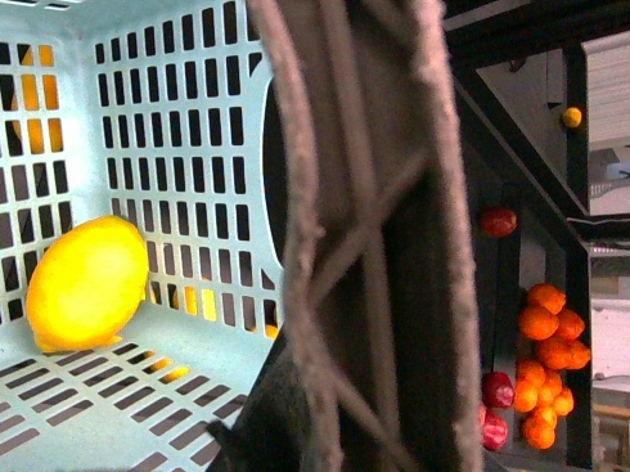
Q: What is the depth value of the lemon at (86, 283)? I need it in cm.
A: 30.3 centimeters.
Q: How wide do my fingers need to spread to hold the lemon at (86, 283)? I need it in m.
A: 0.071 meters.
